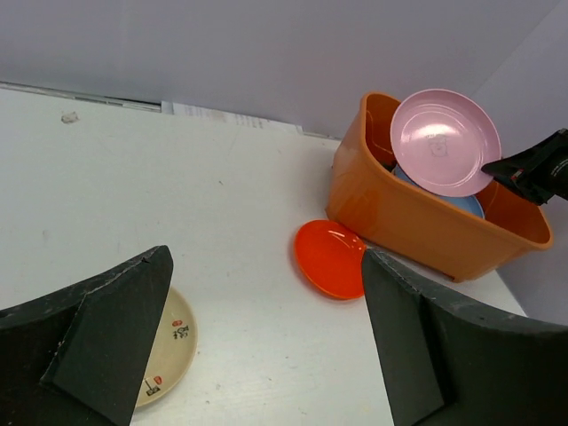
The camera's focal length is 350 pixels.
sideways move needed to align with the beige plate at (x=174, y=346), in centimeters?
Probably 11.6 centimeters to the left.

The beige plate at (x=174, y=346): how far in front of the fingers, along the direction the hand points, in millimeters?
Around 57 millimeters forward.

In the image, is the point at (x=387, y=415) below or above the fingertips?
In the image, the point at (x=387, y=415) is below the fingertips.

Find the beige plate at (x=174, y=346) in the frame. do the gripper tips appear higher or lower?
The gripper tips are higher in the frame.

